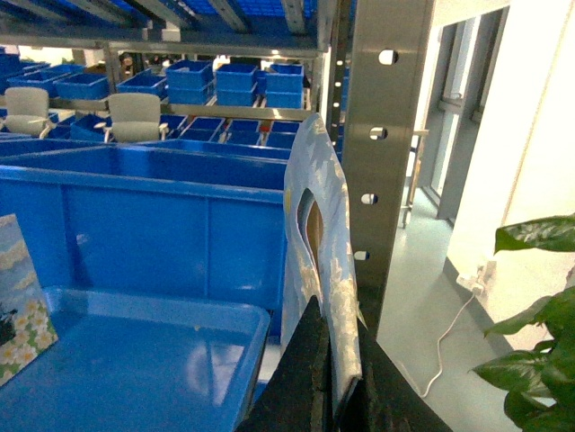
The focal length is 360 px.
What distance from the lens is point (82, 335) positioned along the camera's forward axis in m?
0.429

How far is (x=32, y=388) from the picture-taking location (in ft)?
1.139

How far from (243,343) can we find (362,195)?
0.264 metres

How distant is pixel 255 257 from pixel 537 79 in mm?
1438

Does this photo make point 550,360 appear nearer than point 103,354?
No

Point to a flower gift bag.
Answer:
[319, 260]

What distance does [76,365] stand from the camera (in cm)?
38.0

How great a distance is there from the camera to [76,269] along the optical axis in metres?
0.483

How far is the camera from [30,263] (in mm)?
388

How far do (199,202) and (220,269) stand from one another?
0.300 feet

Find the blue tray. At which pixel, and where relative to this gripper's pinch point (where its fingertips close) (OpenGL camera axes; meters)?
(134, 360), offset (-0.189, -0.130, -0.295)

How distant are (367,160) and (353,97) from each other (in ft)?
0.148

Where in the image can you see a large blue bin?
(144, 216)

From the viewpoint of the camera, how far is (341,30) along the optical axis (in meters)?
0.799

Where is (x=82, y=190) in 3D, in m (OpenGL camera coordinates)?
(-0.267, 0.041, -0.444)

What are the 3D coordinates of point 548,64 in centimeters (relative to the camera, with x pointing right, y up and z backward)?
(91.5, 57.7, -129.8)

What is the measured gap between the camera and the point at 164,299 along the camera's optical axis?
1.548 ft

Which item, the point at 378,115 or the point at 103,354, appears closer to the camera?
the point at 378,115

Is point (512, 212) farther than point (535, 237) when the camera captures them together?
Yes

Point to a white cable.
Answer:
[440, 349]

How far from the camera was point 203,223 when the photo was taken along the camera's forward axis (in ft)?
1.472
